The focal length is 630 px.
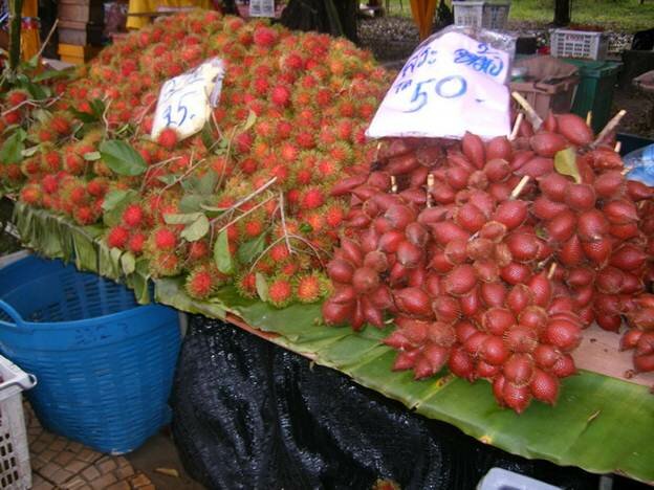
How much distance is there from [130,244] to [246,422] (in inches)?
24.3

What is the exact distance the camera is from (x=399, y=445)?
1.58m

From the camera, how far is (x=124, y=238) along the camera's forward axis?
178 centimetres

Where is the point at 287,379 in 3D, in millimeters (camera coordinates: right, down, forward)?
(-108, 371, 1733)

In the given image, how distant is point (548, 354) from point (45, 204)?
1759 millimetres

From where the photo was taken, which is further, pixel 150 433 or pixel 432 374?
pixel 150 433

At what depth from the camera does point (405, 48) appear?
36.9 feet

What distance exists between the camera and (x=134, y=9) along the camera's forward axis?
475cm

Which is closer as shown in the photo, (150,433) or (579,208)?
(579,208)

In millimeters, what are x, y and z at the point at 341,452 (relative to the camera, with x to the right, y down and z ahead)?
(38, 552, 1670)

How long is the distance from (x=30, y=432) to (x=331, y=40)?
1.85 metres

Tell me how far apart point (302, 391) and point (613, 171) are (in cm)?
96

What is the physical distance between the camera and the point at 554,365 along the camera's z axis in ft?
3.62

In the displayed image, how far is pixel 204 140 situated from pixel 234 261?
51 cm

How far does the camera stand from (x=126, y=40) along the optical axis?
2.70 meters

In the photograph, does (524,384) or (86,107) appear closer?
(524,384)

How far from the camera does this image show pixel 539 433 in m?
1.10

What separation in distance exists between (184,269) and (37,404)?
95 cm

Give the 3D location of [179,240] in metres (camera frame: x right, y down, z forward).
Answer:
(-0.38, -0.01, 1.61)

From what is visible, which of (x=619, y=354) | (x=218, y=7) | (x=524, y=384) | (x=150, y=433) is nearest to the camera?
(x=524, y=384)

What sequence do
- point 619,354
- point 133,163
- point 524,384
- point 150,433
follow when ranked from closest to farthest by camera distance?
point 524,384
point 619,354
point 133,163
point 150,433

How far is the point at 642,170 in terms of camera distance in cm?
174

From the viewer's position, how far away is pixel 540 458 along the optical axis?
1.07 meters
